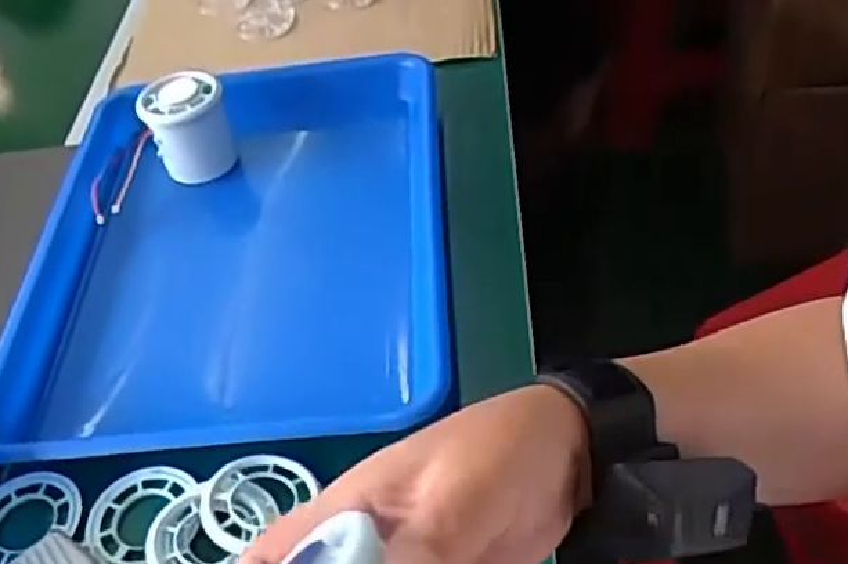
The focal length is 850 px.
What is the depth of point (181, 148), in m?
0.54
